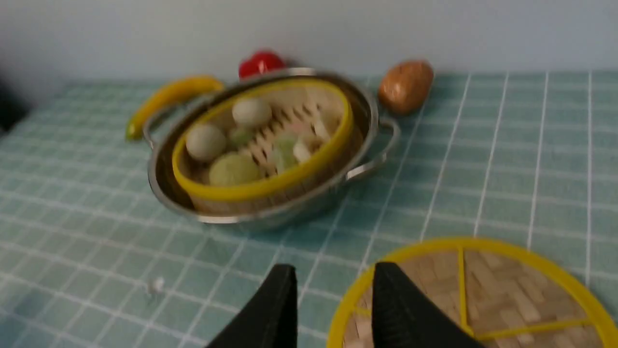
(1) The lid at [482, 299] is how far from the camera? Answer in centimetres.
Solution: 34.2 centimetres
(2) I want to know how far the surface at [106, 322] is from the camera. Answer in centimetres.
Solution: 48.2 centimetres
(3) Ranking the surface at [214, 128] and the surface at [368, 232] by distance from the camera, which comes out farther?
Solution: the surface at [214, 128]
